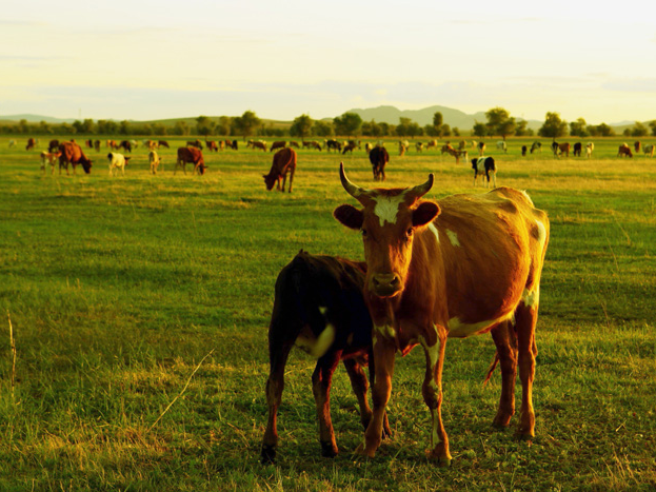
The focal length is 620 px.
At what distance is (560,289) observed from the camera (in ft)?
34.8

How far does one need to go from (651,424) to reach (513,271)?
5.87 feet

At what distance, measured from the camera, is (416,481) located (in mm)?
4460

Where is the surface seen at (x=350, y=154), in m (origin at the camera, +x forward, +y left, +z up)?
(57.49, -2.03, 8.43)

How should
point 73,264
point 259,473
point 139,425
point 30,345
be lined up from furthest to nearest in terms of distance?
point 73,264
point 30,345
point 139,425
point 259,473

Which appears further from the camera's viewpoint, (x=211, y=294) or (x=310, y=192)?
(x=310, y=192)

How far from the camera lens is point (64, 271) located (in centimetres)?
1173

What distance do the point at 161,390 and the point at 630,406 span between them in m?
4.48

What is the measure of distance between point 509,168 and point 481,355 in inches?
1297

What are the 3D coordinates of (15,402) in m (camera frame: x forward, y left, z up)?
(5.78, 2.93, -1.47)

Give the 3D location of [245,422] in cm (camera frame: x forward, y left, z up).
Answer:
(547, 72, -156)

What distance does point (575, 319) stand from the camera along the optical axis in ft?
29.9

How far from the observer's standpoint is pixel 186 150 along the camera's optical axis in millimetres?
35276

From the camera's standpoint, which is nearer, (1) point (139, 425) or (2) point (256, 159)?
(1) point (139, 425)

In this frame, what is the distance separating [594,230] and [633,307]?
6.42 m

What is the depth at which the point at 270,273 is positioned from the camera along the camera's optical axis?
1153cm

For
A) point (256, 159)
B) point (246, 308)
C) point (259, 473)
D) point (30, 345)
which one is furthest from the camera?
point (256, 159)

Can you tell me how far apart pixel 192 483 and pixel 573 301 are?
7.34m

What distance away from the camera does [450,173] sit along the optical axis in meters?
34.6

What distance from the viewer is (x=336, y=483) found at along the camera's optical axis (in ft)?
14.3

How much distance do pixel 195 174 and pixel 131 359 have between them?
27.6 m

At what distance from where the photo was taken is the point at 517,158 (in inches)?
2029

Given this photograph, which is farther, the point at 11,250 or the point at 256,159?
the point at 256,159
